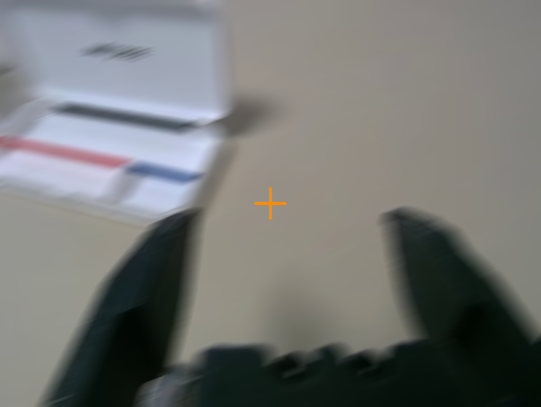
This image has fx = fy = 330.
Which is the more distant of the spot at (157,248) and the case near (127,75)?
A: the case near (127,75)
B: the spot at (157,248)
A
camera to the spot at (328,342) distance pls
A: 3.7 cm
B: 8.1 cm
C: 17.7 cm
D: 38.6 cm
C
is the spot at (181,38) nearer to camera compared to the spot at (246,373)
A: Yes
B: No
B
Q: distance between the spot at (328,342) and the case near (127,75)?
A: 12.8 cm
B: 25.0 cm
B
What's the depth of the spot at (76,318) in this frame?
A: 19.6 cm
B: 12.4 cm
A
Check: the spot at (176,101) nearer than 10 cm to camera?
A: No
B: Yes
A
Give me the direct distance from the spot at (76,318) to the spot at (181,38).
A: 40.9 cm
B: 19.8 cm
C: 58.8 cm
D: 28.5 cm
B
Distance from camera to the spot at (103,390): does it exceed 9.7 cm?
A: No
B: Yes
A
